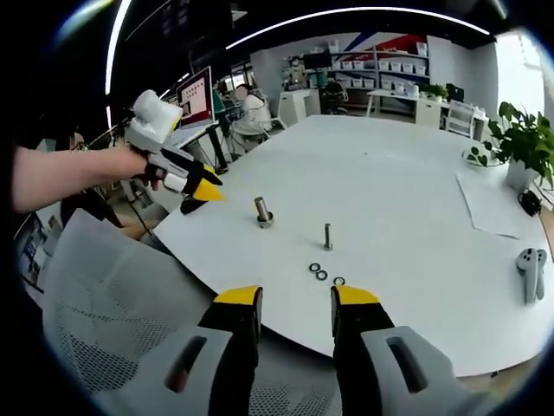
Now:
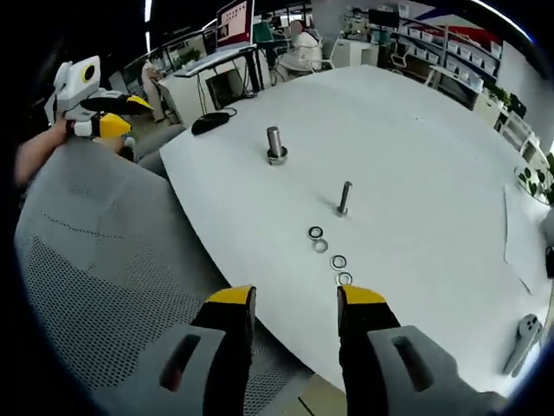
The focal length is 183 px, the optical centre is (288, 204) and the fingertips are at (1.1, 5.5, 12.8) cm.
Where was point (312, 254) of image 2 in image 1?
[317, 283]
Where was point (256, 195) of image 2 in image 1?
[258, 253]
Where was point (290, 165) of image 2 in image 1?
[277, 224]
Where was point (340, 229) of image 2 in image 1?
[332, 259]
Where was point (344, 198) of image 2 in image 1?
[327, 237]
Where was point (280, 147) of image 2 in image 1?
[267, 212]
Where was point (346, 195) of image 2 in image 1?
[328, 233]
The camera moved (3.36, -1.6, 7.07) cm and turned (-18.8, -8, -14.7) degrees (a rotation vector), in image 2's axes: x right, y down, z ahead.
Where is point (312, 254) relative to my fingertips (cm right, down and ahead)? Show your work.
Match in image 1: (317, 283)
Lens distortion: too large to triangulate
Depth ≈ 21.8 cm
Right of the camera = (x - centre x) · depth / focal length = (312 - 288) · 21.8 / 183 = 2.9 cm
Down from the camera = (y - centre y) · depth / focal length = (254 - 204) · 21.8 / 183 = 6.0 cm
Offset = (right, down, depth) - fingertips = (2.9, 6.0, 21.8) - (1.1, 5.5, 12.8) = (1.8, 0.5, 9.0) cm
Between the fingers? no
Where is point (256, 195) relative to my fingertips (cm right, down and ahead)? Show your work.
Match in image 1: (258, 253)
Lens distortion: too large to triangulate
Depth ≈ 28.1 cm
Right of the camera = (x - centre x) · depth / focal length = (256 - 288) · 28.1 / 183 = -4.9 cm
Down from the camera = (y - centre y) · depth / focal length = (195 - 204) · 28.1 / 183 = -1.4 cm
Offset = (right, down, depth) - fingertips = (-4.9, -1.4, 28.1) - (1.1, 5.5, 12.8) = (-6.0, -6.9, 15.3) cm
Between the fingers? no
